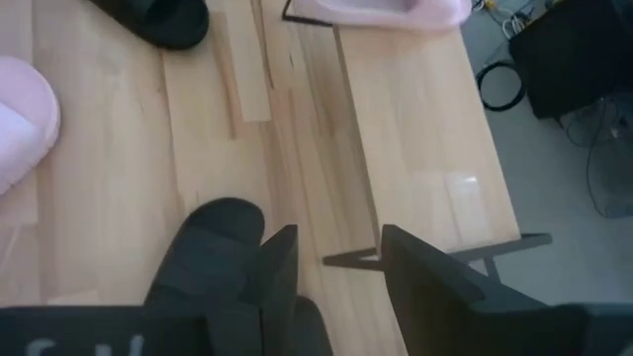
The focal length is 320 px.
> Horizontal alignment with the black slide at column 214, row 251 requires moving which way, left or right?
left
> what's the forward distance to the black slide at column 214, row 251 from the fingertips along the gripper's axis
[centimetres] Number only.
19.2
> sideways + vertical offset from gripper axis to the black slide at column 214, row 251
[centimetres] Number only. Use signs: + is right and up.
-11.5, -13.3
